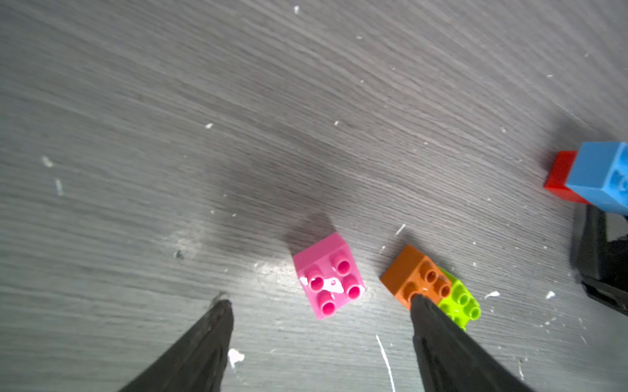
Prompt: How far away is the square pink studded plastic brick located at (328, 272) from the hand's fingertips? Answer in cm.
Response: 2.4

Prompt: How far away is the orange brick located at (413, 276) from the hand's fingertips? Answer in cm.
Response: 6.9

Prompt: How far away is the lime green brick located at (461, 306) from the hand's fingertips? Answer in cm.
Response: 11.2

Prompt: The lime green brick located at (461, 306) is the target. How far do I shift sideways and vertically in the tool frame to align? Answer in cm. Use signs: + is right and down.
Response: 9.6, 4.6

